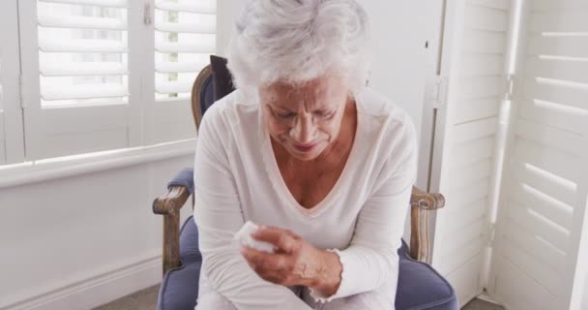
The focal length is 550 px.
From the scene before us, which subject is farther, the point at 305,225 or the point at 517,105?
the point at 517,105

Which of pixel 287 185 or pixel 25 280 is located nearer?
pixel 287 185

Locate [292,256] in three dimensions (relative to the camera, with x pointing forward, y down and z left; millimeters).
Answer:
(875, 161, 2)

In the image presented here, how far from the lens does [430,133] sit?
1.82 meters

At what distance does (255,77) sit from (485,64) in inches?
44.6

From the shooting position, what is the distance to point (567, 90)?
1735mm

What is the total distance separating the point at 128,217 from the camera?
2148 millimetres

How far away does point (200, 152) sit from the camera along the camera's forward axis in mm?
1163

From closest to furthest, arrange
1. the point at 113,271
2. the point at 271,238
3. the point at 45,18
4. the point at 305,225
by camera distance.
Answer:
1. the point at 271,238
2. the point at 305,225
3. the point at 45,18
4. the point at 113,271

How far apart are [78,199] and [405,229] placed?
1.25 m

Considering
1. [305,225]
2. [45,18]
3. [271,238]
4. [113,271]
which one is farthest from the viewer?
[113,271]

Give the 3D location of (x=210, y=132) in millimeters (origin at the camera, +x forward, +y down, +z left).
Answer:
(1156, -48, 176)

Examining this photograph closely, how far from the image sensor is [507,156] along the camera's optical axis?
203 cm

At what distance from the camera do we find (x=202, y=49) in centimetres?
222

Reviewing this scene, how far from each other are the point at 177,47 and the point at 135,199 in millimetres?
613

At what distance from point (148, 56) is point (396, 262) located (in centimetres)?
131

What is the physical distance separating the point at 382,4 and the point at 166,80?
911 millimetres

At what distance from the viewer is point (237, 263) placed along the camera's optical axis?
1126 mm

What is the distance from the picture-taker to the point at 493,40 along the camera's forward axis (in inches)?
74.0

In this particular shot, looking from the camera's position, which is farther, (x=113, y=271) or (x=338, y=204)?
(x=113, y=271)

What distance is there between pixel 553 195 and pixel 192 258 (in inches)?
47.1

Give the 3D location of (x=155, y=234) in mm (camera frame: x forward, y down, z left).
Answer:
(2268, 330, 574)

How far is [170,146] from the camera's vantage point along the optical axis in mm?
2219
